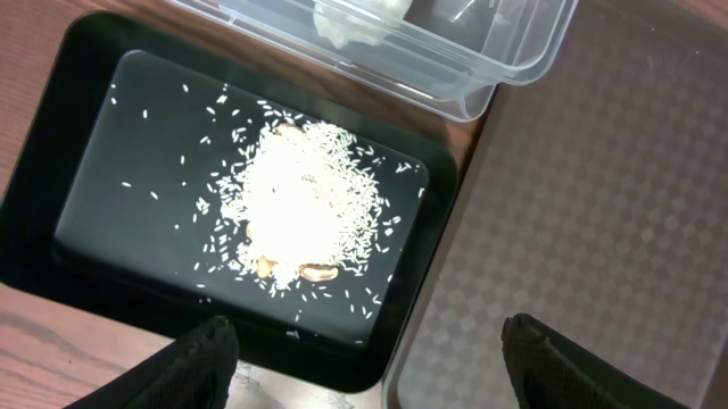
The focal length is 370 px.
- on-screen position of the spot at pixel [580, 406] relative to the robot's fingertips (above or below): below
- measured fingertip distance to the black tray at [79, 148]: 27.8 cm
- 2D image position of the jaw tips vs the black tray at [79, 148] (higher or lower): lower
